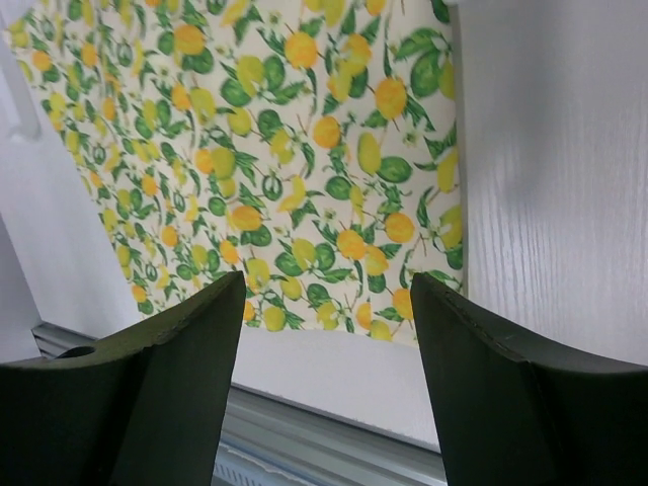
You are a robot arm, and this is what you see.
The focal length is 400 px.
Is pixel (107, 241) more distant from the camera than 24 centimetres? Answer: Yes
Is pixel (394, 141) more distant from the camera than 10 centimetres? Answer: Yes
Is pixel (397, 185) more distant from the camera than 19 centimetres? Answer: Yes
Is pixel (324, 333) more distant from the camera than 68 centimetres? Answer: No
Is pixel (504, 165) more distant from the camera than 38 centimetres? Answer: No
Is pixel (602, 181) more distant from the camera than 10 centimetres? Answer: Yes
